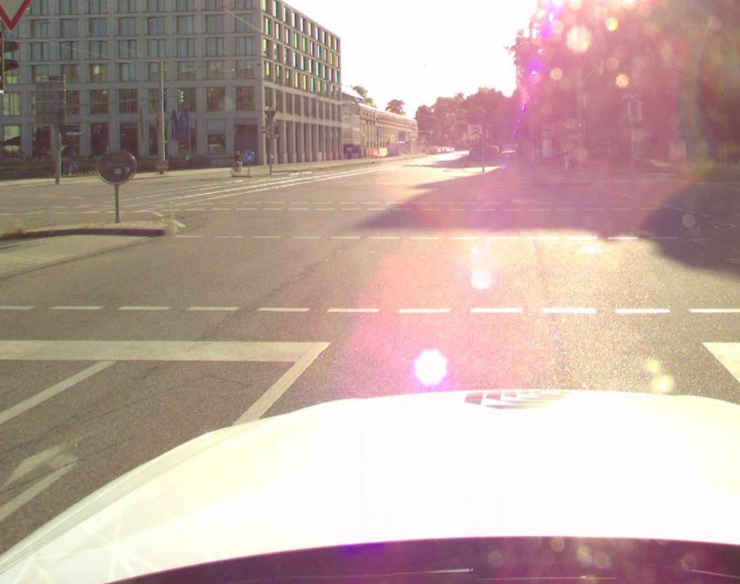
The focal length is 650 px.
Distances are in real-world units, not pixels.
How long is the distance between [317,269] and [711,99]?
44768mm

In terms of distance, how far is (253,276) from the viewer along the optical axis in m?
8.67

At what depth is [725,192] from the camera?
704 inches

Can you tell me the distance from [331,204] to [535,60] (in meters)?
32.3

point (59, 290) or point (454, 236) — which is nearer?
point (59, 290)

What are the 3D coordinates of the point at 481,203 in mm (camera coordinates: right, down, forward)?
(3127, -2363, 17831)

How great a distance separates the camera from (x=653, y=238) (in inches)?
415

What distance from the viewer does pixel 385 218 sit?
1466 cm

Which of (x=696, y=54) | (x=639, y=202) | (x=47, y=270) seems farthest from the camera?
(x=696, y=54)

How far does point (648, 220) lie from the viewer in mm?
12902

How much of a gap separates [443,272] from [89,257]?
5.41m

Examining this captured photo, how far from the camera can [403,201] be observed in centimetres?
1895

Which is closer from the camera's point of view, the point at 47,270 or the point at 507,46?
the point at 47,270

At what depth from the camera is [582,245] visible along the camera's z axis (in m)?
10.0

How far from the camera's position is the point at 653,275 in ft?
24.7

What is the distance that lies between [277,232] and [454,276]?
18.2 ft

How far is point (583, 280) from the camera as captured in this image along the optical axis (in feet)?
24.6

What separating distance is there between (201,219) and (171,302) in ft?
27.2

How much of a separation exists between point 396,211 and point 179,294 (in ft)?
29.8

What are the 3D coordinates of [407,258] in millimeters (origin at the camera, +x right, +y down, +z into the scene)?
(571, -469, 9497)

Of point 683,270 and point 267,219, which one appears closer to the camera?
point 683,270

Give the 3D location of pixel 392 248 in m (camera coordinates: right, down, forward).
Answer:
(0.40, -0.68, 10.45)

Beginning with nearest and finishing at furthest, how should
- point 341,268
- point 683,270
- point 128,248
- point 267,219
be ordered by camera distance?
point 683,270, point 341,268, point 128,248, point 267,219
